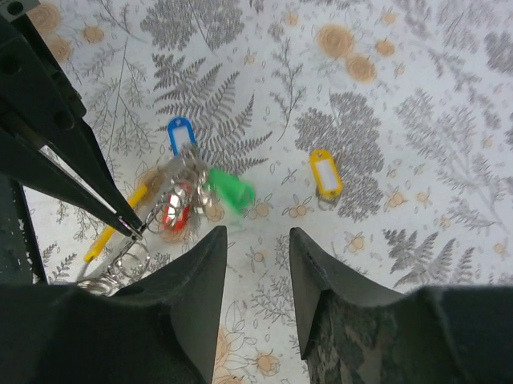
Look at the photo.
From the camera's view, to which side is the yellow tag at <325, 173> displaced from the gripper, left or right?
right

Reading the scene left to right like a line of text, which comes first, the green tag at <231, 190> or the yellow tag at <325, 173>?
the green tag

